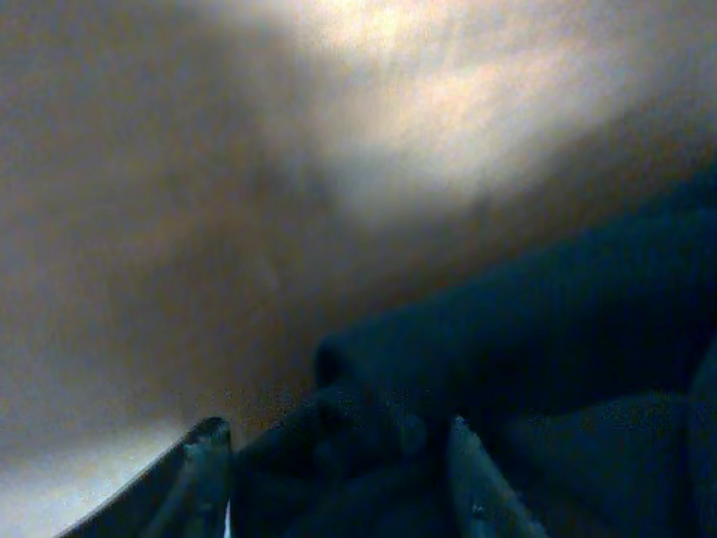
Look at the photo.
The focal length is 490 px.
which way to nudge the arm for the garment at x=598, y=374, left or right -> Right
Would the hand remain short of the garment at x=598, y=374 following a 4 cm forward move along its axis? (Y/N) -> N
